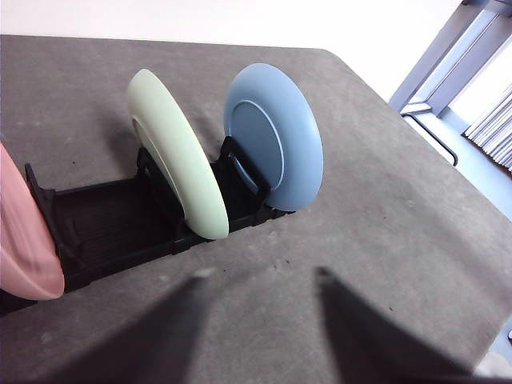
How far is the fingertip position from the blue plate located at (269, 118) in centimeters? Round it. 31 centimeters.
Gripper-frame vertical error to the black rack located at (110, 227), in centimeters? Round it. Down 12 centimeters.
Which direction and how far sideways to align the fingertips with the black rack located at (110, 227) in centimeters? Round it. Left 18 centimeters.
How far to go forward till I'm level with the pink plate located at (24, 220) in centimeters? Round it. 22 centimeters.
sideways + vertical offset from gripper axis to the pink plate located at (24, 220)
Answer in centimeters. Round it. Left 24 centimeters; down 8 centimeters.
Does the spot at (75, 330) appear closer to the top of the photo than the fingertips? No.
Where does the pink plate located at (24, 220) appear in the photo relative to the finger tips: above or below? Above.
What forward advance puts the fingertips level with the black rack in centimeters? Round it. 28 centimeters.
